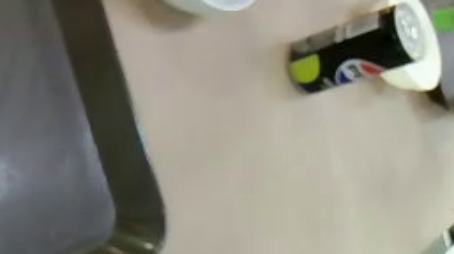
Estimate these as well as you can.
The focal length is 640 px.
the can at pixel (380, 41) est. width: 1.8 inches.
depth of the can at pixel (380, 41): 19.0 inches.
